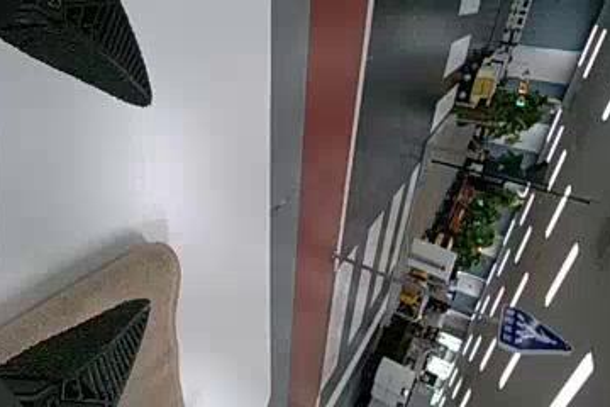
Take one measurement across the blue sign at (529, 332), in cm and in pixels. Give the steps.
True size ≈ 49.2 cm
Endpoints: (500, 327), (564, 339)
Apparent size = √((564 - 500)² + (339 - 327)²) = 65 px
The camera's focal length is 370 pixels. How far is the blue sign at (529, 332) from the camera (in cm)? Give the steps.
Depth = focal length · true size / apparent size = 370 · 49.2 / 65 = 280.1 cm
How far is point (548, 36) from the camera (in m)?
12.141
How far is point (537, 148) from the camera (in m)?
12.301
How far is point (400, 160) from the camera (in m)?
5.185
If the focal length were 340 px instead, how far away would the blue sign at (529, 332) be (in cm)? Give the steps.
Depth = focal length · true size / apparent size = 340 · 49.2 / 65 = 257.4 cm
